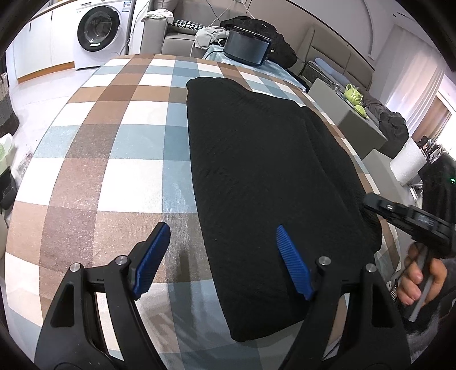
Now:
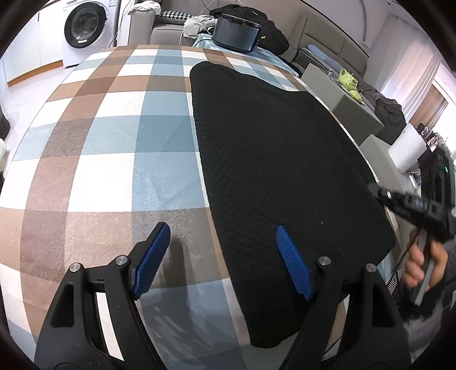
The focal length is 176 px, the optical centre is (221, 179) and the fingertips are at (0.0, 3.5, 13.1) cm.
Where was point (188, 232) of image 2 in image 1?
[200, 234]
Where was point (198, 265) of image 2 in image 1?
[203, 266]
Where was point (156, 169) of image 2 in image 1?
[183, 176]
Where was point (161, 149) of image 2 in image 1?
[186, 158]
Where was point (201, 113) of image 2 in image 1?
[212, 127]
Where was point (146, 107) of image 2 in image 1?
[170, 117]
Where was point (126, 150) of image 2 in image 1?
[154, 157]
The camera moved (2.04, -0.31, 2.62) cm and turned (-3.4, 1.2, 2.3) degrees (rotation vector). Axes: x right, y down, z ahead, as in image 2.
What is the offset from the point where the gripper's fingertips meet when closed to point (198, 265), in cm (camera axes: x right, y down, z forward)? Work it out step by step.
Same point in image 1: (203, 266)
Lens distortion: too large to triangulate
Depth by eye ≈ 14.2 cm
Right of the camera ≈ -2.1 cm
Down from the camera ≈ 7.7 cm
From the fingertips = (right, down, depth) − fingertips = (-2.1, 7.7, 14.2) − (0.0, 3.5, 13.1) = (-2.1, 4.2, 1.1) cm
Is that point where the fingertips would close? no
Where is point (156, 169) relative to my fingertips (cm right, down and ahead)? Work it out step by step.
Same point in image 1: (183, 176)
Lens distortion: too large to triangulate
Depth by eye ≈ 18.5 cm
Right of the camera ≈ -7.3 cm
Down from the camera ≈ -1.1 cm
From the fingertips = (right, down, depth) − fingertips = (-7.3, -1.1, 18.5) − (0.0, 3.5, 13.1) = (-7.3, -4.6, 5.4) cm
Is that point where the fingertips would close? no
